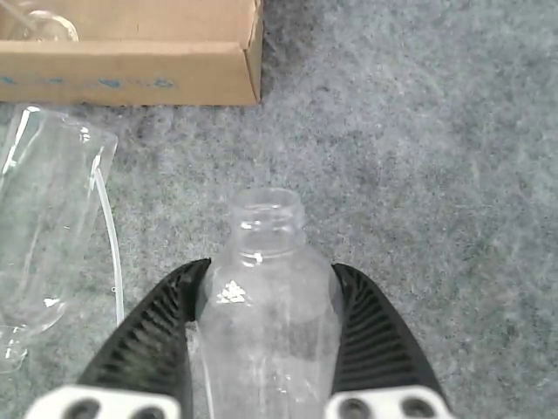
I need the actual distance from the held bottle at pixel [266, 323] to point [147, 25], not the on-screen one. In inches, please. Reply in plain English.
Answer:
My estimate is 6.4 inches.
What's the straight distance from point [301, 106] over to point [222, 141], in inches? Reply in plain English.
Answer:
It comes to 1.6 inches.
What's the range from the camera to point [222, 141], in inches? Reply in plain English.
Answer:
About 7.6 inches from the camera.
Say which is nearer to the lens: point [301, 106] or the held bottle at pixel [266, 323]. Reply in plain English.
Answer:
It's the held bottle at pixel [266, 323].
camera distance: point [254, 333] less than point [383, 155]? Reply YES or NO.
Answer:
YES
